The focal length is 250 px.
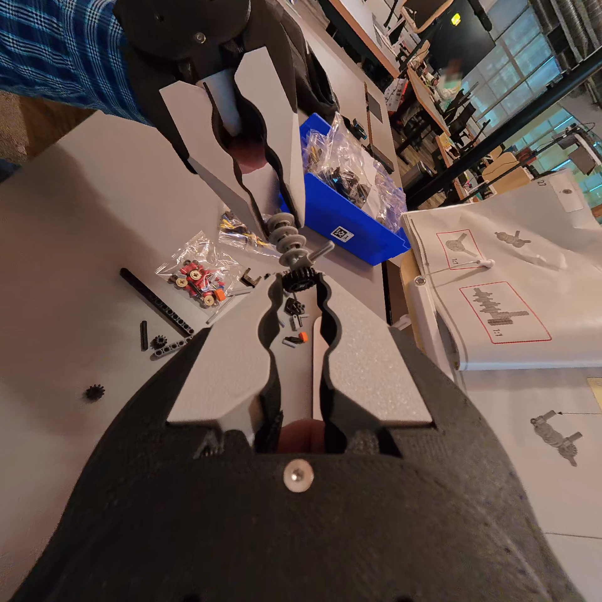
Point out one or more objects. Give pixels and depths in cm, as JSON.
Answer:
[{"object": "grey axle", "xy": [320, 252], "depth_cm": 14.0}, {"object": "blue bin", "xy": [345, 211], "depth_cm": 47.0}, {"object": "long black beam", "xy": [156, 303], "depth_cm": 28.3}, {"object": "grey table", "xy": [81, 202], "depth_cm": 28.7}, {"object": "black gear", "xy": [297, 279], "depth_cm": 14.0}, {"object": "open instruction booklet", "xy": [508, 277], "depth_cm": 29.0}]

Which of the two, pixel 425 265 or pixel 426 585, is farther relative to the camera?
pixel 425 265

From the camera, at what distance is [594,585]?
0.580 feet

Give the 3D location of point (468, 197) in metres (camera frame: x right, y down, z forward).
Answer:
(1.353, -0.833, 2.035)

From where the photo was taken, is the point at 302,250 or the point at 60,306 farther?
the point at 60,306

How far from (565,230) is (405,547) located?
40.9 centimetres

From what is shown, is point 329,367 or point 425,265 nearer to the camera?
point 329,367

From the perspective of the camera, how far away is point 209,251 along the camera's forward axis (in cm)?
35.2

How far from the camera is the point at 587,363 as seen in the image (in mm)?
226

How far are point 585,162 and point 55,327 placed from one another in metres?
2.706

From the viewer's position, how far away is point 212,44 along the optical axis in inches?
5.59

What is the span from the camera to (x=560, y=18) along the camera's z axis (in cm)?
464.3

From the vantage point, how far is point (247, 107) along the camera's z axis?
150 mm

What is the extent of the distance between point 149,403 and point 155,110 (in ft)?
0.530

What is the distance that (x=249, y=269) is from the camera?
0.379m

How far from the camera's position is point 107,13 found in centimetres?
19.2

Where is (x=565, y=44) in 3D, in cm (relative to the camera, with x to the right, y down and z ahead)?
(515.1, -499.8, 491.3)

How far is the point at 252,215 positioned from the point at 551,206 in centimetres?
37.8
